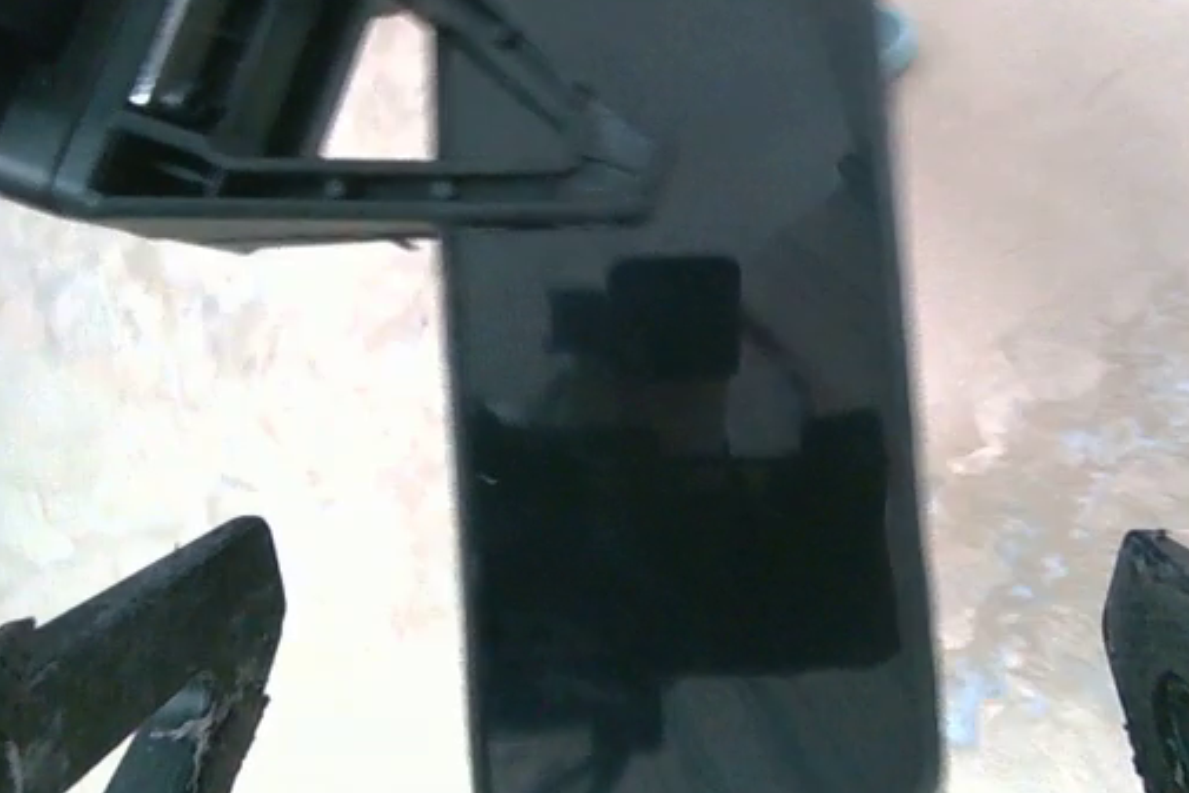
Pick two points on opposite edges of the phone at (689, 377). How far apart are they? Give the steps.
Actual size ~ 7.1 cm
Endpoints: (455, 395), (906, 362)
Apparent size = sqrt((906 - 455)**2 + (395 - 362)**2) = 452 px
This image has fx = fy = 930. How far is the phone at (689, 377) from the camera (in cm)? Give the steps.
Depth = focal length * actual size / apparent size = 930 * 7.1 / 452 = 14.6 cm
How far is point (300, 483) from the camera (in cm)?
33.0
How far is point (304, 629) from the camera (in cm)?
29.4
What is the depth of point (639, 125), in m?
0.15
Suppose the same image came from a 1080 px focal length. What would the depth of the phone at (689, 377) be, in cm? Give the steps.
Depth = focal length * actual size / apparent size = 1080 * 7.1 / 452 = 17.0 cm
